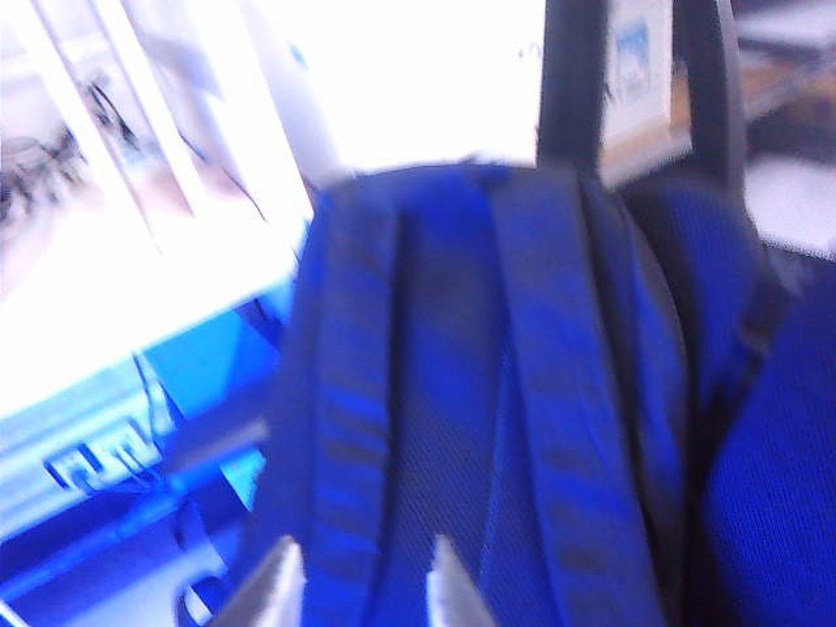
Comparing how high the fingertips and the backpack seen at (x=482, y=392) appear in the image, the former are lower.
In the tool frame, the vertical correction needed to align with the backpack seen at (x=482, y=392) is 180 mm down.
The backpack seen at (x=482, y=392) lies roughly 319 mm from the fingertips.
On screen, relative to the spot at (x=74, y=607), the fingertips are higher.
